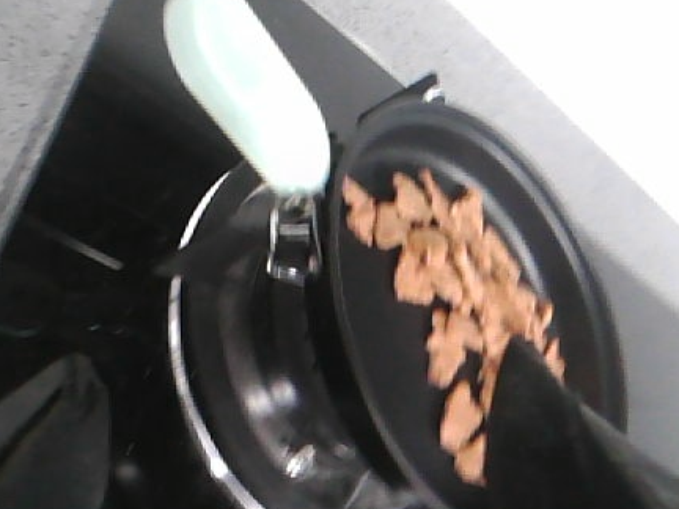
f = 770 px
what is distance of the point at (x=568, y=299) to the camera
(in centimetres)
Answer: around 34.0 cm
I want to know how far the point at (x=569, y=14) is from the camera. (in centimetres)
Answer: around 50.4 cm
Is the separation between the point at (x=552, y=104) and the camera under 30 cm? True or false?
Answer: false
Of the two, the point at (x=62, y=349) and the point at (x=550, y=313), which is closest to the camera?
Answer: the point at (x=62, y=349)
